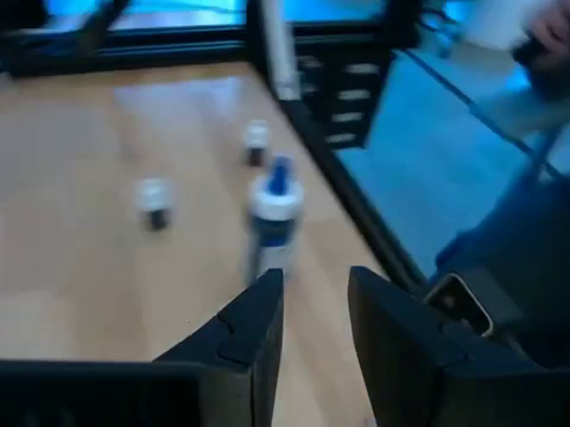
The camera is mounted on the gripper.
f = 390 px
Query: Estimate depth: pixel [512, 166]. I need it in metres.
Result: About 1.956 metres from the camera.
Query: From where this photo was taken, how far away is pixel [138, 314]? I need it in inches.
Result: 10.5 inches from the camera.
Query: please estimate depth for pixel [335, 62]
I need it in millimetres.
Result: Roughly 590 millimetres.
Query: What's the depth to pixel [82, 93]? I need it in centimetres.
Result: Close to 43.6 centimetres.
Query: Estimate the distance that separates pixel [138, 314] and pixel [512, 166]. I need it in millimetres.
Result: Straight line: 2117 millimetres.
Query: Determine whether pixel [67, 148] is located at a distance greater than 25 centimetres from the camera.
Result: yes
